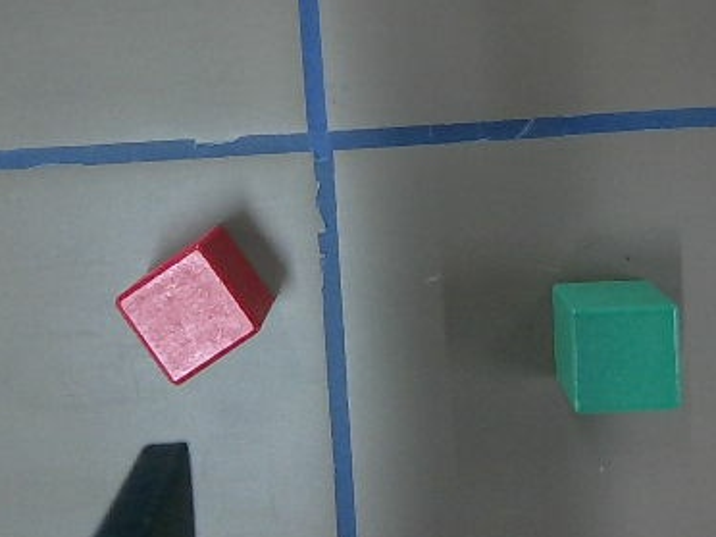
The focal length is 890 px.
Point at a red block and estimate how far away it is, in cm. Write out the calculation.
Location: (204, 299)
Edges: (145, 343), (252, 268)
Span in pixels = sqrt((252 - 145)^2 + (343 - 268)^2) = 131 px
Actual span ≈ 6.2 cm
Distance from the camera = focal length * actual span / span in pixels = 890 * 6.2 / 131 = 42.1 cm
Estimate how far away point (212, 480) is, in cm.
46.3
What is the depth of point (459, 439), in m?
0.461
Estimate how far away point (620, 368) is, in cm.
40.5
